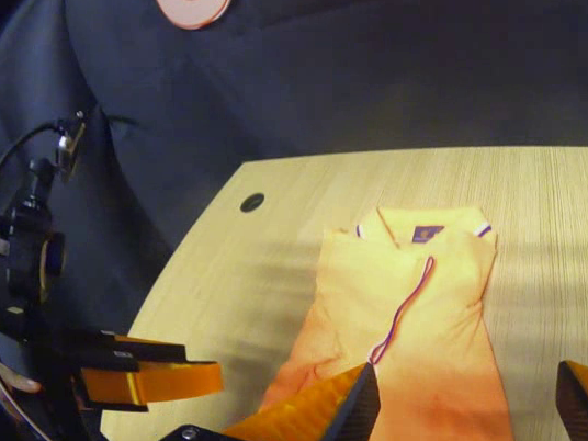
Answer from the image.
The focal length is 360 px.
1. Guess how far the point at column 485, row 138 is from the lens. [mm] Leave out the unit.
494
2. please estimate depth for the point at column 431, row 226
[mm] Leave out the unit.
439
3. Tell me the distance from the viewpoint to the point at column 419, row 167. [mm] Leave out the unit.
558
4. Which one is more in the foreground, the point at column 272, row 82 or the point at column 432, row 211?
point at column 432, row 211
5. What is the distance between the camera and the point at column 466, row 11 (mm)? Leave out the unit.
329
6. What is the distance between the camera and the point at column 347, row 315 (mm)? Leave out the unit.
399
